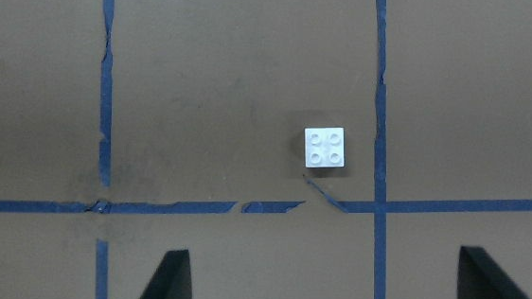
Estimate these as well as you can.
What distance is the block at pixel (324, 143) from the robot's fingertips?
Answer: About 7.9 inches.
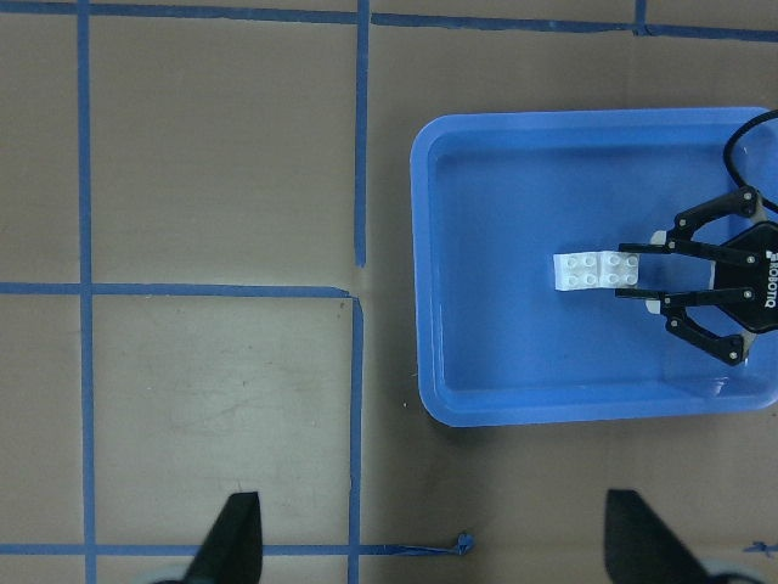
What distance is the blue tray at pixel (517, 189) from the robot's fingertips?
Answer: About 15.4 inches.
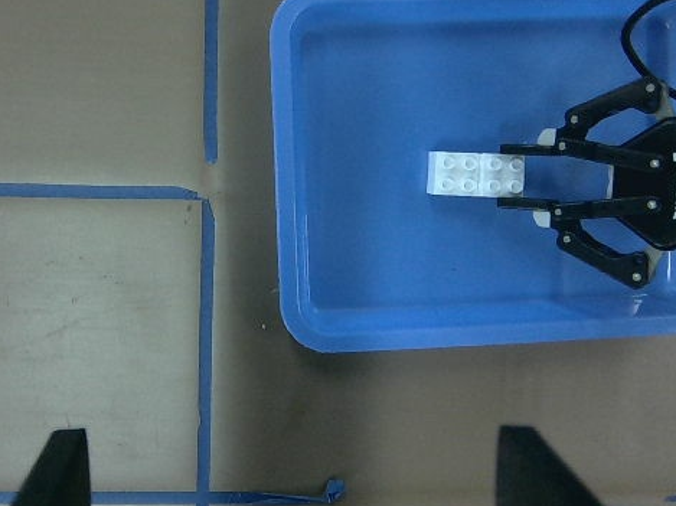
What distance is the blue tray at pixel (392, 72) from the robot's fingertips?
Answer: About 15.5 inches.
